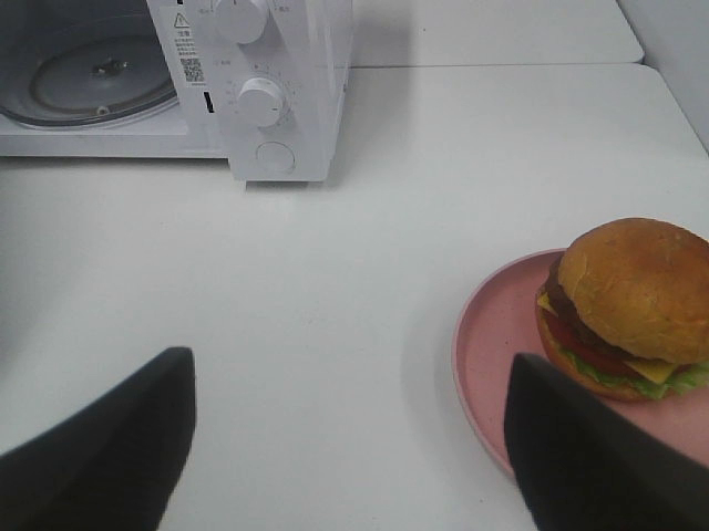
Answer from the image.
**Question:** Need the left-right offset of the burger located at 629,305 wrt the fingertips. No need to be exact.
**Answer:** 6 in to the right

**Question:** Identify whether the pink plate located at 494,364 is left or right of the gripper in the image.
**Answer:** right

